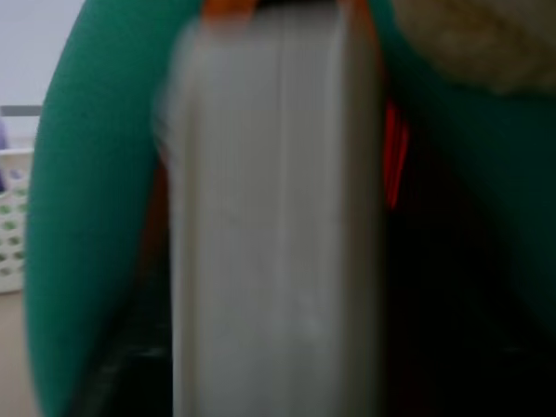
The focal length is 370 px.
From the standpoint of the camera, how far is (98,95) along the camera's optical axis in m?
0.073

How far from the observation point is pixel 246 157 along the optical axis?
57 millimetres

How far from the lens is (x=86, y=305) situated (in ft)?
0.220

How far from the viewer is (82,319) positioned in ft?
0.218

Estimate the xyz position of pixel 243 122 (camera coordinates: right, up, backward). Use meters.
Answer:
(-0.005, 0.013, -0.057)

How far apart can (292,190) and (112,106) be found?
0.042 metres

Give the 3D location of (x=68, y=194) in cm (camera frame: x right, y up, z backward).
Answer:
(-4.1, 0.3, -7.1)

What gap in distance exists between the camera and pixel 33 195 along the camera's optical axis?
7.3 cm

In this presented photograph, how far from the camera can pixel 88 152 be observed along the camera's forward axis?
2.83 inches

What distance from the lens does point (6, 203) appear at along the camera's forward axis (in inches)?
11.97

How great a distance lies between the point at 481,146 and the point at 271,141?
1.68 inches

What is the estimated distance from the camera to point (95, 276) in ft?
0.226

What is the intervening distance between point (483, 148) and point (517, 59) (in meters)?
0.016

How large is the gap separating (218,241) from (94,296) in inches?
1.17

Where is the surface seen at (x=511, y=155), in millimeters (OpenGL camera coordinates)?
(44, 10, -70)

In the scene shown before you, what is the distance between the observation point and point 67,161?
72 millimetres
